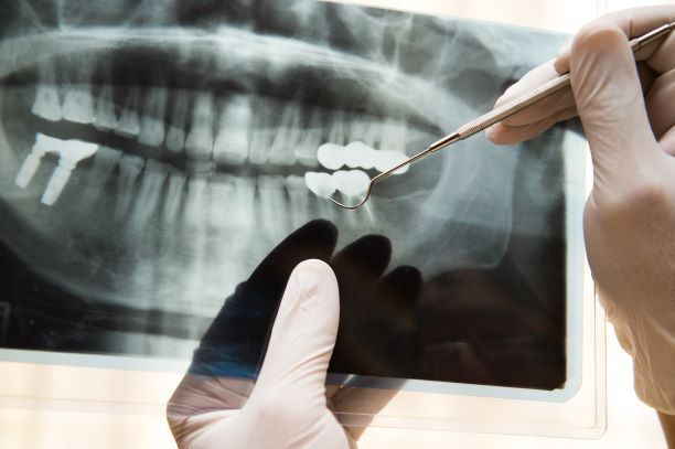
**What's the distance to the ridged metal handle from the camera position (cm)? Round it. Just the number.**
27

